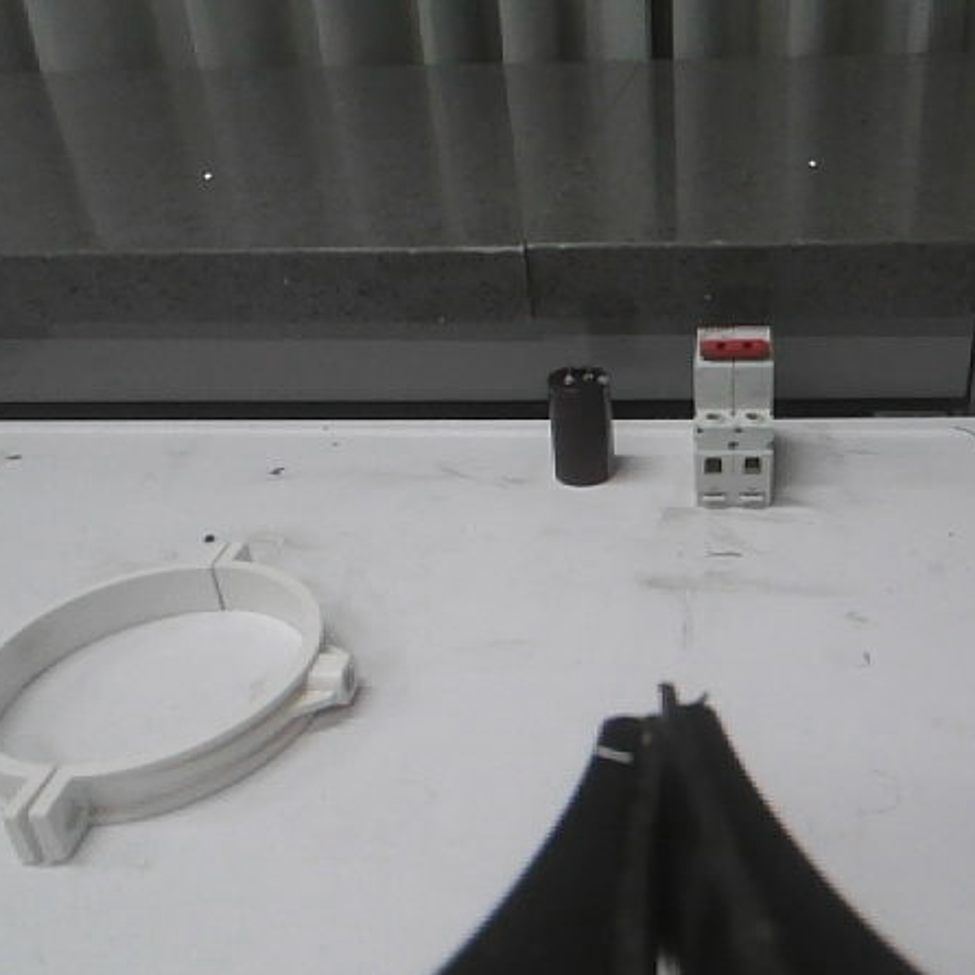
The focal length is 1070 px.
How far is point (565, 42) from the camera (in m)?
1.102
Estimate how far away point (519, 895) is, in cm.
7.9
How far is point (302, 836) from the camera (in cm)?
33.5
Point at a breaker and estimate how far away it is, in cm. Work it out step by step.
Location: (731, 355)
Edges: (696, 417), (772, 417)
Size in the image = 772 − 696 = 76 px
Physical size ≈ 3.4 cm
Distance = focal length × physical size ÷ size in the image = 1070 × 3.4 ÷ 76 = 47.9 cm
